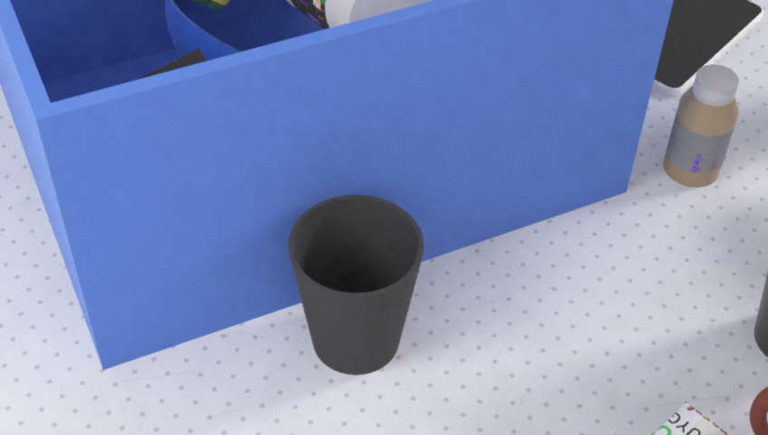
Please verify whether the lens is less than 500 mm from the bottle located at [703, 128].
Answer: No
What distance is there between the surface at [651, 95] and the bottle located at [703, 128]? Roughly is fine. Tell me briefly.
Answer: Approximately 118 mm.
Say the depth of the cup located at [356, 262]. Roughly is fine. Answer in a sentence.
Answer: Its depth is about 779 mm.
